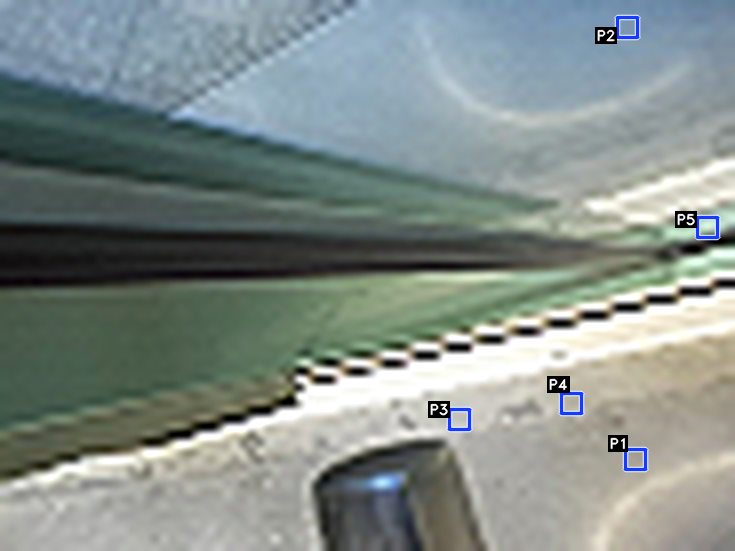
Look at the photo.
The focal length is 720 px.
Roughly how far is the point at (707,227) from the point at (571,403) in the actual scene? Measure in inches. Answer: Best guess: 14 in.
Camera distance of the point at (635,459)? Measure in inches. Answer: Roughly 40 in from the viewpoint.
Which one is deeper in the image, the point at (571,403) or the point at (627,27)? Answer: I'd go with the point at (571,403).
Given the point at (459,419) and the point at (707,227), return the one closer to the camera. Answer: That's the point at (707,227).
